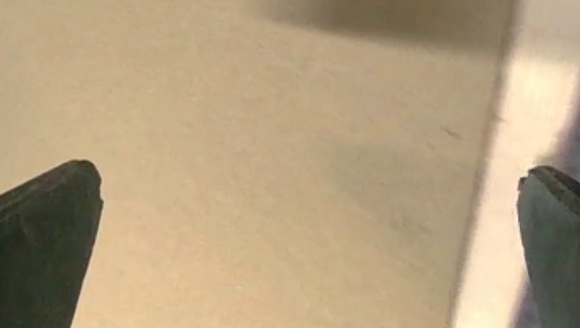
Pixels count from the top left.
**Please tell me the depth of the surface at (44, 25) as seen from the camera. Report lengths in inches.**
About 9.6 in

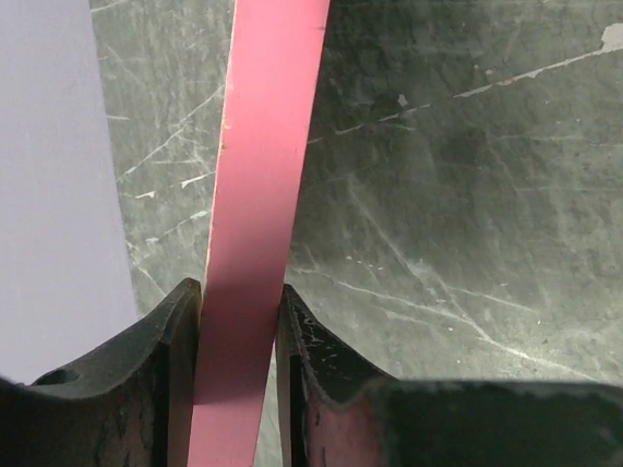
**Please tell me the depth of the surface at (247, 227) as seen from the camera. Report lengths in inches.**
About 4.9 in

